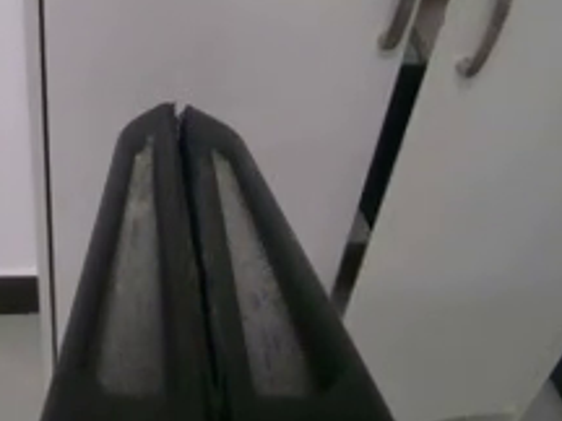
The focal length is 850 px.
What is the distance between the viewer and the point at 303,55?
60.1 cm

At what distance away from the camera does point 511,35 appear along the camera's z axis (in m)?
0.636

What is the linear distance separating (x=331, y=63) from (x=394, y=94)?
0.255 ft

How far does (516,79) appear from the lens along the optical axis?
2.198 ft

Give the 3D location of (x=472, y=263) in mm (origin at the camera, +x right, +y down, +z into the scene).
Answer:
(168, 47, 827)

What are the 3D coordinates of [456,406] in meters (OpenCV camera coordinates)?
(0.190, 0.219, 1.023)

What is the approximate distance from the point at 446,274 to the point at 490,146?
0.160 metres

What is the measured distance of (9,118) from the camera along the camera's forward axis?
3.072 ft

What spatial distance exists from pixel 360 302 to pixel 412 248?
7.7 centimetres

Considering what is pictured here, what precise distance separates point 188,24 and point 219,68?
0.045 metres

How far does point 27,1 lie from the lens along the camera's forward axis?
502mm

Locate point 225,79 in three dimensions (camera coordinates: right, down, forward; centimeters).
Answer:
(-4.0, -9.2, 59.7)

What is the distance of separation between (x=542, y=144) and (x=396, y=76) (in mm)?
155

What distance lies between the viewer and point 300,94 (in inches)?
24.68

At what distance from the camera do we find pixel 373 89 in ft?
2.106

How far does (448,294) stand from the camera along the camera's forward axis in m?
0.859

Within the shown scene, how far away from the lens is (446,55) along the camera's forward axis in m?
0.635
